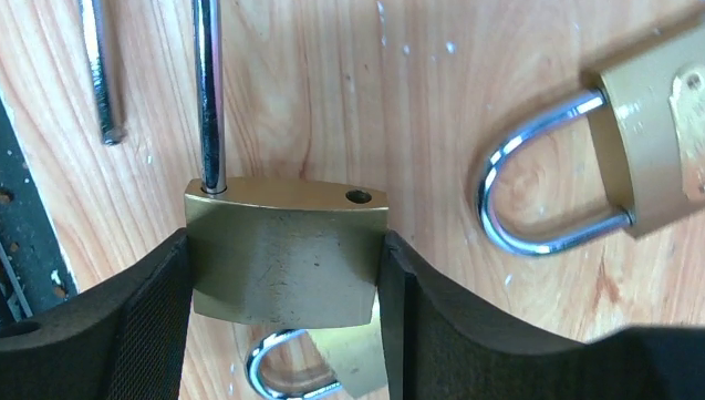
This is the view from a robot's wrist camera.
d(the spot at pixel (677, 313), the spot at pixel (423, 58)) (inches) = 6
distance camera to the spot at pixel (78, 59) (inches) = 5
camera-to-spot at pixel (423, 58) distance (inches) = 6
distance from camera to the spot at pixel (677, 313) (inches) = 9
